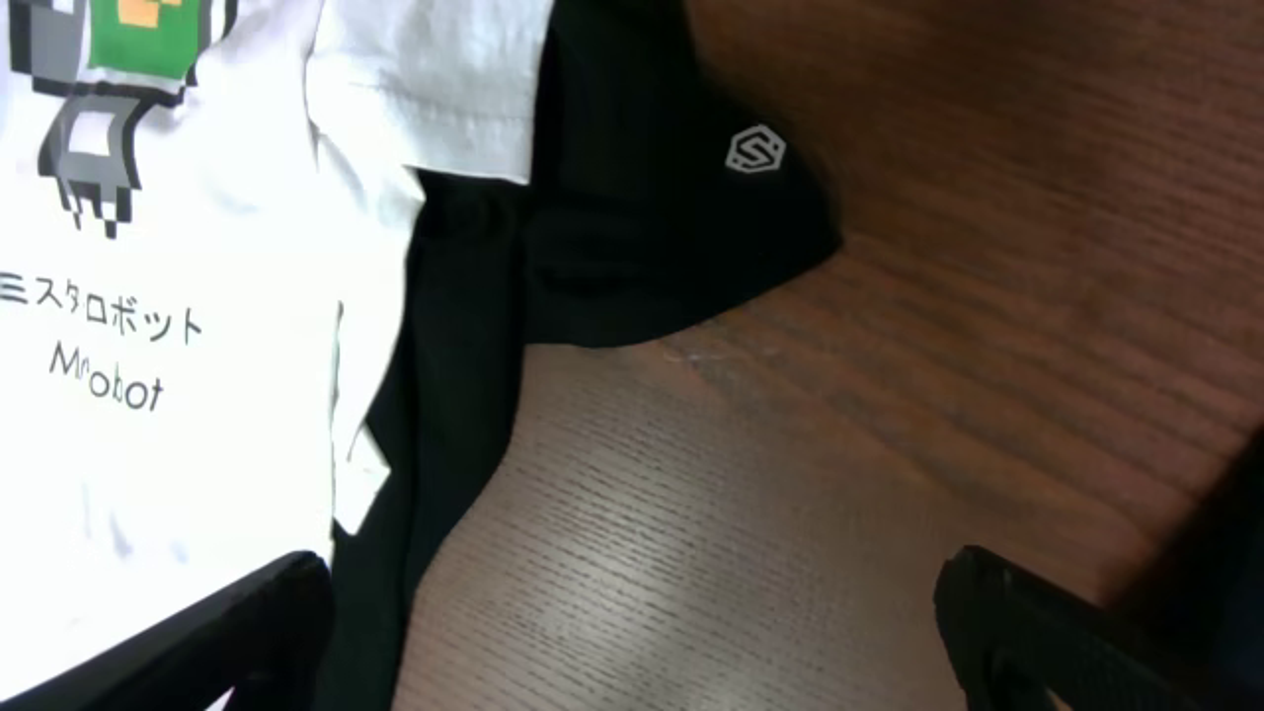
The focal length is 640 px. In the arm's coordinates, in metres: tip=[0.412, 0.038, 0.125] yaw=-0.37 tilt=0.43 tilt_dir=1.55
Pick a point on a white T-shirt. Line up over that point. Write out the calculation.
White T-shirt: pixel (212, 198)
Spot straight below the gripper: (693, 434)
Error right in the picture ~ -0.163 m
Error up in the picture ~ 0.080 m
Picture right, in the arm's axes = (cos(yaw), sin(yaw)) = (cos(-0.37), sin(-0.37)) = (0.932, -0.362)
Picture up, in the arm's axes = (-sin(yaw), cos(yaw)) = (0.362, 0.932)
Move = error right * picture right + error up * picture up = -0.163 * (0.932, -0.362) + 0.080 * (0.362, 0.932) = (-0.123, 0.134) m
New position = tip + move = (0.412, 0.038) + (-0.123, 0.134) = (0.289, 0.172) m
Distance to move = sqrt((-0.123)**2 + 0.134**2) = 0.182 m
Already lined up (within 0.02 m)? 0.182 >= 0.02, so no
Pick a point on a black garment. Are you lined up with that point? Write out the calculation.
Black garment: pixel (595, 257)
Spot straight below the gripper: (693, 434)
Error right in the picture ~ -0.031 m
Error up in the picture ~ 0.061 m
Picture right, in the arm's axes = (cos(yaw), sin(yaw)) = (cos(-0.37), sin(-0.37)) = (0.932, -0.362)
Picture up, in the arm's axes = (-sin(yaw), cos(yaw)) = (0.362, 0.932)
Move = error right * picture right + error up * picture up = -0.031 * (0.932, -0.362) + 0.061 * (0.362, 0.932) = (-0.007, 0.068) m
New position = tip + move = (0.412, 0.038) + (-0.007, 0.068) = (0.405, 0.106) m
Distance to move = sqrt((-0.007)**2 + 0.068**2) = 0.068 m
Lined up (within 0.02 m)? 0.068 >= 0.02, so no
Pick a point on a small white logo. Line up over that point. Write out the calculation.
Small white logo: pixel (757, 149)
Spot straight below the gripper: (693, 434)
Error right in the picture ~ 0.020 m
Error up in the picture ~ 0.096 m
Picture right, in the arm's axes = (cos(yaw), sin(yaw)) = (cos(-0.37), sin(-0.37)) = (0.932, -0.362)
Picture up, in the arm's axes = (-sin(yaw), cos(yaw)) = (0.362, 0.932)
Move = error right * picture right + error up * picture up = 0.020 * (0.932, -0.362) + 0.096 * (0.362, 0.932) = (0.053, 0.082) m
New position = tip + move = (0.412, 0.038) + (0.053, 0.082) = (0.465, 0.120) m
Distance to move = sqrt(0.053**2 + 0.082**2) = 0.098 m
Already lined up (within 0.02 m)? 0.098 >= 0.02, so no
